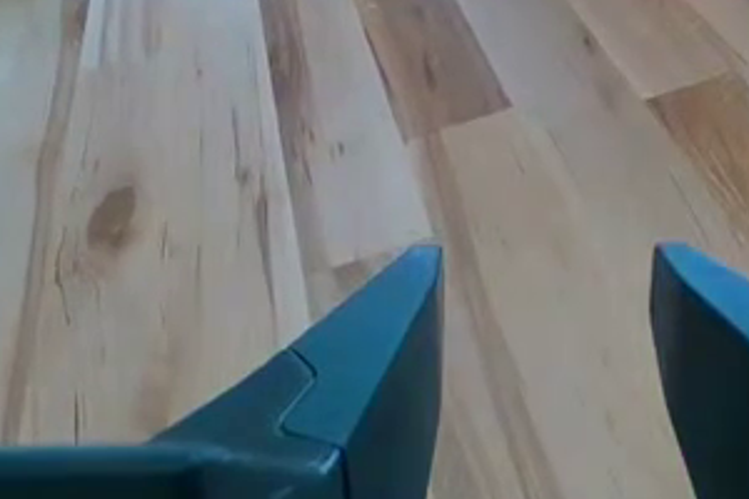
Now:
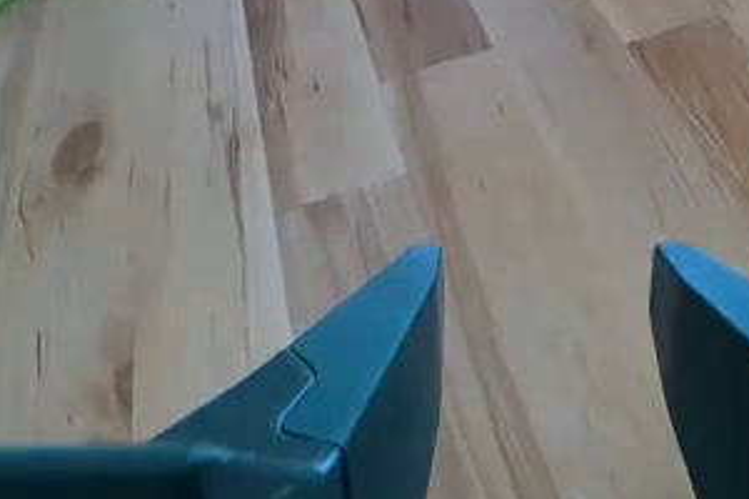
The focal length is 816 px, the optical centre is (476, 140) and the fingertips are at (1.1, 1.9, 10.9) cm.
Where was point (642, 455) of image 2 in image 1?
out of view
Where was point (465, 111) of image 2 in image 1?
[486, 169]
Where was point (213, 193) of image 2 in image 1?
[243, 256]
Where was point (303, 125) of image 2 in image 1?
[329, 187]
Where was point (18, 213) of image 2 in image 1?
[55, 278]
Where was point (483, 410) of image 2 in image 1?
[510, 466]
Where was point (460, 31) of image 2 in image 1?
[480, 89]
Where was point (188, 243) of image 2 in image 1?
[220, 306]
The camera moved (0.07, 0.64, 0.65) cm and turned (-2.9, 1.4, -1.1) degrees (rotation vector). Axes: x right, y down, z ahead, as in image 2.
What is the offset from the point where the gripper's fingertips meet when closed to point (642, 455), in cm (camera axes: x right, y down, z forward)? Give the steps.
In image 1: out of view, so can't triangulate
Depth ≈ 18.7 cm
Right of the camera = (x - centre x) × depth / focal length = (642 - 476) × 18.7 / 816 = 3.8 cm
Down from the camera = (y - centre y) × depth / focal length = (455 - 140) × 18.7 / 816 = 7.2 cm
From the fingertips = (right, down, depth) - fingertips = (3.8, 7.2, 18.7) - (1.1, 1.9, 10.9) = (2.7, 5.3, 7.8) cm
If I closed now, would that point be between the fingertips? no
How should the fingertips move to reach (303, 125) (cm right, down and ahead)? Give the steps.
In image 1: (329, 187)
Lens distortion: small
With the camera's turn undone = (329, 187) rotated by (2.9, -1.4, 1.1) degrees = (308, 143)
Shift in y = 143 - 125 = 18 px
Pixels from centre = 143 - 140 = 3 px
Depth = (focal length × move down - pixels from centre × move ahead) / shift = (816 × 0.64 - 3 × 0.65) / 18 = (522.24 - 1.95) / 18 = 520.29 / 18 = 28.9 cm
Right of the camera = (x - centre x) × depth / focal length = (303 - 476) × 28.9 / 816 = -6.1 cm
Down from the camera = (y - centre y) × depth / focal length = (125 - 140) × 28.9 / 816 = -0.5 cm
From the fingertips = (right, down, depth) - fingertips = (-6.1, -0.5, 28.9) - (1.1, 1.9, 10.9) = (-7.2, -2.4, 18.0) cm
If I closed now, would that point be between the fingertips? no
